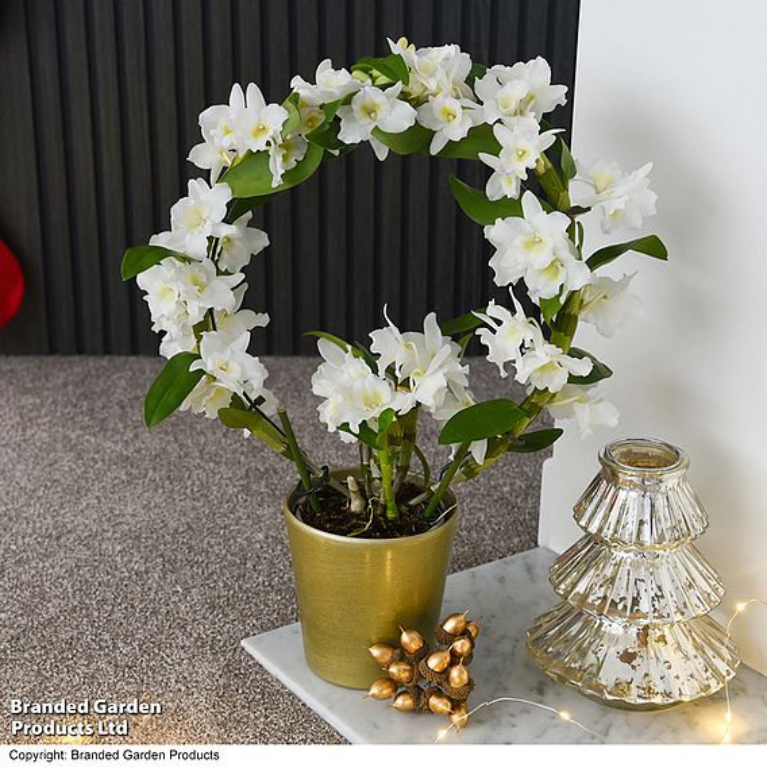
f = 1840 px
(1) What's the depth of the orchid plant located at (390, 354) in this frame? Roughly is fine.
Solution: approx. 1.3 m
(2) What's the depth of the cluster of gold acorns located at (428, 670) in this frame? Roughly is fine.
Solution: approx. 1.4 m
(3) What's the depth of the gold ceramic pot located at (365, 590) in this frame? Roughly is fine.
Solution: approx. 1.4 m
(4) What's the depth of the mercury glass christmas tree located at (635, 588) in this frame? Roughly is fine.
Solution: approx. 1.4 m
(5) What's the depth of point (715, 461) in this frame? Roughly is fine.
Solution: approx. 1.4 m
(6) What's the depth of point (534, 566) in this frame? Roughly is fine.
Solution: approx. 1.6 m
